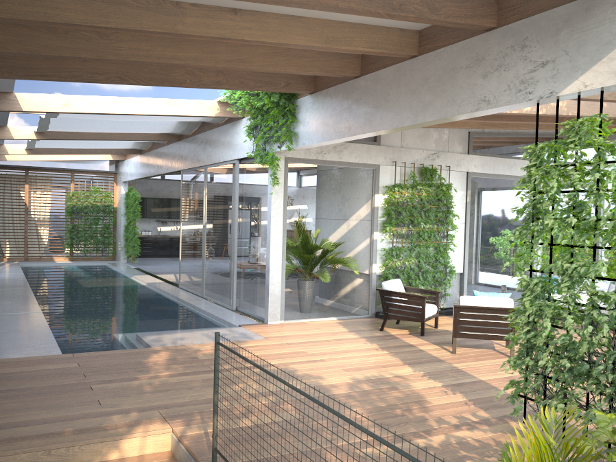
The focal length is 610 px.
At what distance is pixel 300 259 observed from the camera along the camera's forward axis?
9902mm

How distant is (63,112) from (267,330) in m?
4.56

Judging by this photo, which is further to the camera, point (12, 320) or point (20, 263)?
point (20, 263)

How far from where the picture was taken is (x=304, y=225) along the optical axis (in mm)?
9913

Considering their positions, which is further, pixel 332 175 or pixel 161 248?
pixel 161 248

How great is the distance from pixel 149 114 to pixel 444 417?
22.8 ft

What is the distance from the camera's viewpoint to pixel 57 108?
9.33m

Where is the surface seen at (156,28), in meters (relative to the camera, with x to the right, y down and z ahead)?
(-1.26, -1.67, 5.09)

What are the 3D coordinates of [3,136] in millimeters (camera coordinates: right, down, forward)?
(-6304, -1957, 12779)

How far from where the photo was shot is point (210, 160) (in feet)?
40.3

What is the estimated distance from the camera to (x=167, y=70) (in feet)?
24.4

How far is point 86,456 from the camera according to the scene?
14.9 ft

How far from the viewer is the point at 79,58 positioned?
5.95 m

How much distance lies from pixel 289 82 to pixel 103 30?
349 cm

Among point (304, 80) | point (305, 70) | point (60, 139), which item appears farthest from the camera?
point (60, 139)

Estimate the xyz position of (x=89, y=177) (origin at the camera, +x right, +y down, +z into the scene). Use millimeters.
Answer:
(-9478, -2320, 26694)

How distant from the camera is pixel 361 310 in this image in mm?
10478

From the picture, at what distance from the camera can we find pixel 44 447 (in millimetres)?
4419

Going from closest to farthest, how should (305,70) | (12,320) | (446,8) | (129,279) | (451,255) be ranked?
(446,8) → (305,70) → (12,320) → (451,255) → (129,279)

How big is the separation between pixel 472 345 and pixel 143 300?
23.0ft

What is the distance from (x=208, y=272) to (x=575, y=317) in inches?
346

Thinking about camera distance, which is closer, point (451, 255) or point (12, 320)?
point (12, 320)

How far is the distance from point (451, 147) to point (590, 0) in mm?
6821
